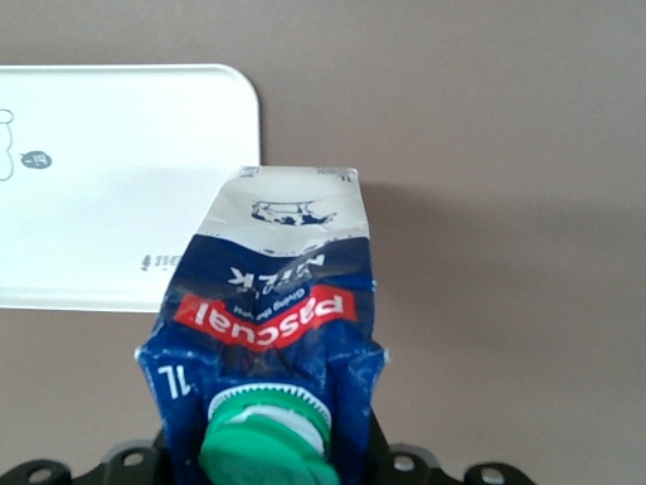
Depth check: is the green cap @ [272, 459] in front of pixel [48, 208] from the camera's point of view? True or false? true
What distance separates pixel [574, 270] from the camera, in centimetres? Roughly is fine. 44 centimetres, roughly.
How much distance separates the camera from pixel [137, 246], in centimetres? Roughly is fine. I'd estimate 45 centimetres.
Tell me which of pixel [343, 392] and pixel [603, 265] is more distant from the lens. The more distant is pixel [603, 265].
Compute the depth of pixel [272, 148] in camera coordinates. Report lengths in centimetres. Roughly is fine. 42 centimetres from the camera.
